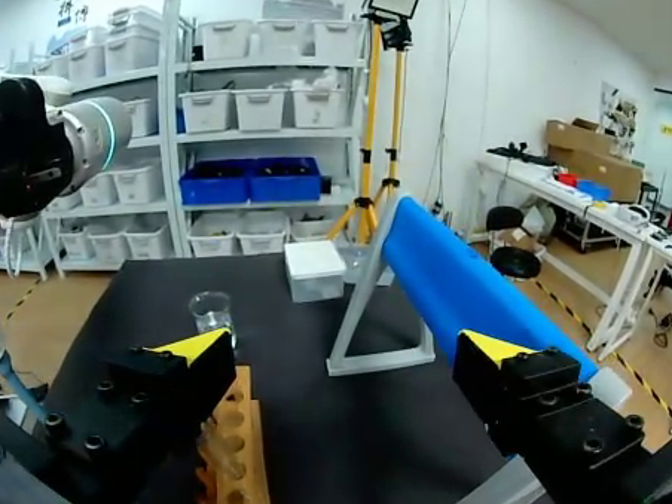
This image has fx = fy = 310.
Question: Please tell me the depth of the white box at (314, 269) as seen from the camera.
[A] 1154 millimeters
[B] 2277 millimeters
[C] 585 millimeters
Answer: C

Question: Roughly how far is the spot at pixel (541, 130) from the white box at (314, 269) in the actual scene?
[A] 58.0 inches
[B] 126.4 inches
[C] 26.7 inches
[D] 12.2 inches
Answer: B

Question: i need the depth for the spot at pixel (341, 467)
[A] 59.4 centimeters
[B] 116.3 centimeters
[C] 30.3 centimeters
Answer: C

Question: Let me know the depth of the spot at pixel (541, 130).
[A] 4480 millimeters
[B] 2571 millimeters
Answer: B

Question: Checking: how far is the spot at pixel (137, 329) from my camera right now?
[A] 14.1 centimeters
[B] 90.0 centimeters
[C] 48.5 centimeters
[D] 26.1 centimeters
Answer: C

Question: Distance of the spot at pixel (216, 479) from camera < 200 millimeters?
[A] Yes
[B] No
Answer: B

